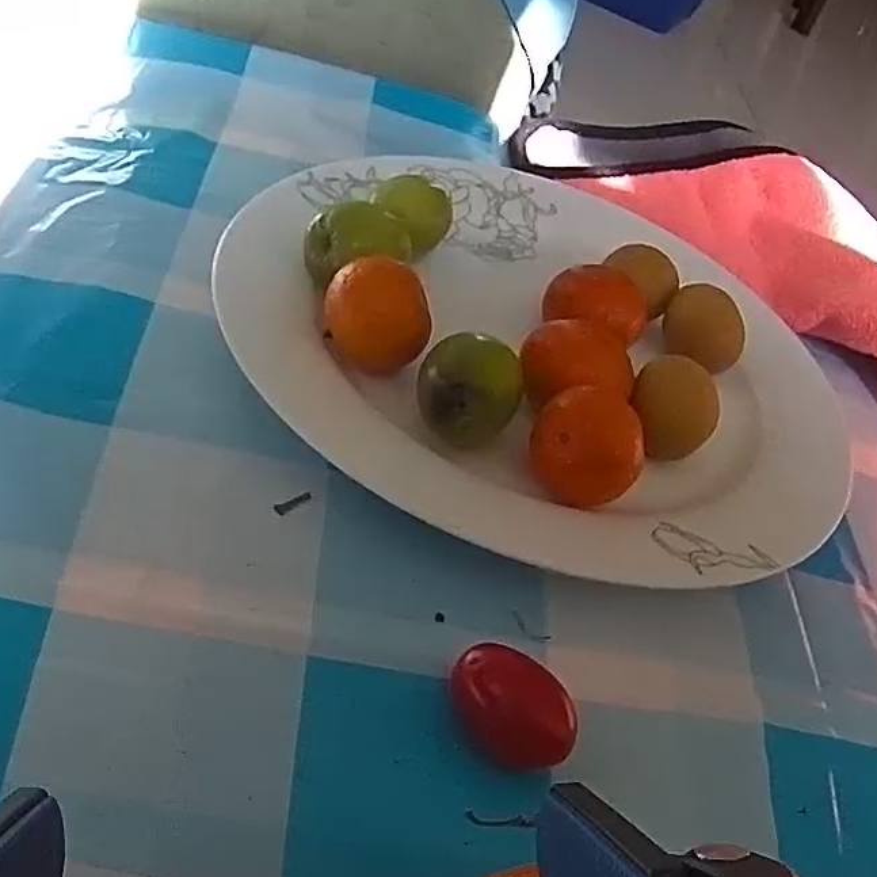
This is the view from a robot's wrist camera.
Q1. Does the white plate seen at (x=725, y=514) need to move down or up in the image so that it reaches the small red tomato seen at (x=515, y=710)?
A1. down

Q2. Compared with the small red tomato seen at (x=515, y=710), is the white plate seen at (x=725, y=514) further right or left in the photo?
A2. right

Q3. Is the small red tomato seen at (x=515, y=710) over 5 centimetres wide?
A3. no

